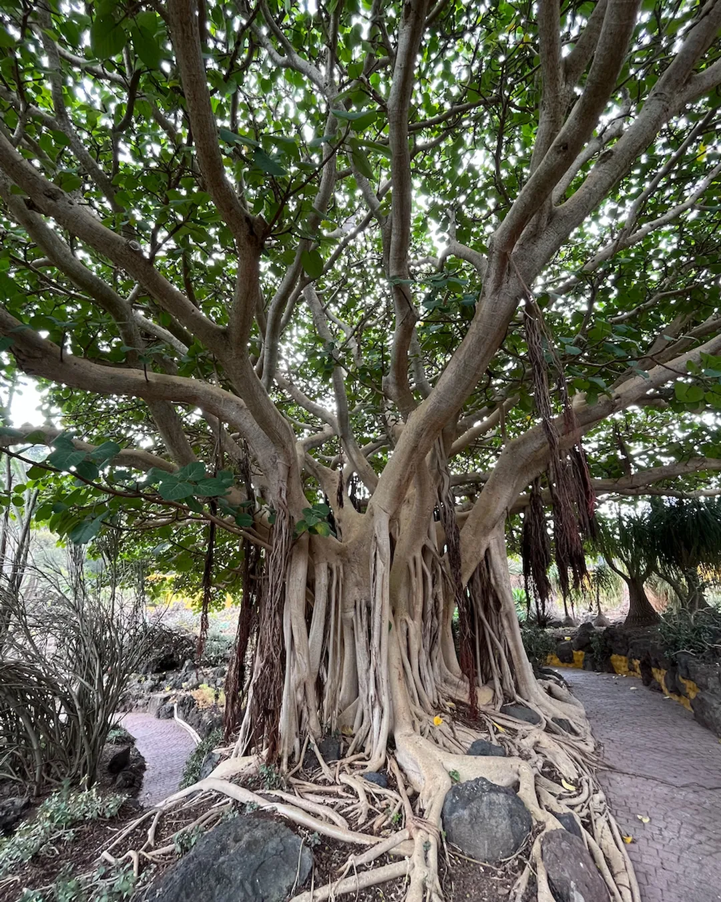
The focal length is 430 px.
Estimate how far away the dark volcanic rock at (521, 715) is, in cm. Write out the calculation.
Edges: (502, 705), (541, 721)
Real size ≈ 30.2 cm
Size in pixels = √((541 − 502)² + (721 − 705)²) = 42 px
Distance = focal length × real size / size in pixels = 430 × 30.2 / 42 = 309.2 cm
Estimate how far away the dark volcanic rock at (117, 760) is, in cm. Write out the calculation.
Edges: (107, 770), (130, 751)
Real size ≈ 25.2 cm
Size in pixels = √((130 − 107)² + (770 − 751)²) = 30 px
Distance = focal length × real size / size in pixels = 430 × 25.2 / 30 = 361.2 cm
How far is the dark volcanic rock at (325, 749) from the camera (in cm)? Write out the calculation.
Edges: (302, 764), (341, 743)
Real size ≈ 25.7 cm
Size in pixels = √((341 − 302)² + (764 − 743)²) = 44 px
Distance = focal length × real size / size in pixels = 430 × 25.7 / 44 = 251.2 cm
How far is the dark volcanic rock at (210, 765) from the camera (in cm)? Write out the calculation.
Edges: (218, 753), (199, 779)
Real size ≈ 21.0 cm
Size in pixels = √((218 − 199)² + (779 − 753)²) = 32 px
Distance = focal length × real size / size in pixels = 430 × 21.0 / 32 = 282.2 cm
